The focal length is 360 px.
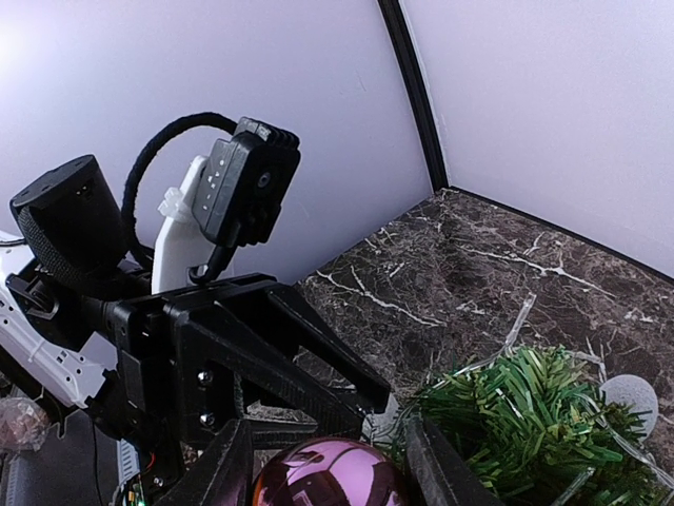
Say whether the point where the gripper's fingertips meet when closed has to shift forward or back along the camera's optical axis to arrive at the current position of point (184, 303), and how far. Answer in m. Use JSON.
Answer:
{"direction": "forward", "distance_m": 0.051}

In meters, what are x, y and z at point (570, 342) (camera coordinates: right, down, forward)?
(0.311, 0.113, 0.381)

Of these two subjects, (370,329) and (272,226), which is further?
(370,329)

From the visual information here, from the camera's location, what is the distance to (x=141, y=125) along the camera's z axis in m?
0.500

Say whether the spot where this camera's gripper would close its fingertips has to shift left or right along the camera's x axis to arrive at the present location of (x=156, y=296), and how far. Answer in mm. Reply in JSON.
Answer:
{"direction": "left", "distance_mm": 75}

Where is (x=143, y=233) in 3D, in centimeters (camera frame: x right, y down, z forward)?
(-31.1, -3.4, 55.8)

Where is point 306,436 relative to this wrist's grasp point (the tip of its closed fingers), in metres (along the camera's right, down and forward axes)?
(-0.009, 0.022, 0.040)

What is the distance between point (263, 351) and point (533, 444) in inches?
4.30

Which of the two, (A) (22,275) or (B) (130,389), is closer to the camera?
(B) (130,389)

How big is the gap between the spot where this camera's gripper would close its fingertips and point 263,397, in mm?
81

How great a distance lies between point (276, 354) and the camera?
0.138 meters

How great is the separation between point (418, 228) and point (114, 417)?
0.613 m

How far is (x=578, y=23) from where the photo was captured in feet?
1.099

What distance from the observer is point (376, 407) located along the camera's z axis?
144 mm

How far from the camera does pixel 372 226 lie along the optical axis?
2.591 feet

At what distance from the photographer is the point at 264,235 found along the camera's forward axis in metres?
0.166

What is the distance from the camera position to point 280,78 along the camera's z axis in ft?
1.900

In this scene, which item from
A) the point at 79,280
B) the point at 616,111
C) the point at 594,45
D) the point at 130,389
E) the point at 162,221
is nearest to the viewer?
the point at 130,389

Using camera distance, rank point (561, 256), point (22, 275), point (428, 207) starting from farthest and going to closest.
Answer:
point (428, 207) → point (561, 256) → point (22, 275)

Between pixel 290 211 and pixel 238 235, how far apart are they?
0.539 m

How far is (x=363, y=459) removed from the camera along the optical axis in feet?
0.267

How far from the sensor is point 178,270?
16.0cm

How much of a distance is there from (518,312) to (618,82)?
13.90 inches

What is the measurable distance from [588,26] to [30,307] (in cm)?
67.2

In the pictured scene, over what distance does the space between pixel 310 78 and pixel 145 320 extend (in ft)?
1.914

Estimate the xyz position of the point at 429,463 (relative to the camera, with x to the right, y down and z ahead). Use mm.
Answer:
(24, 49, 72)

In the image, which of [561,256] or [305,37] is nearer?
[561,256]
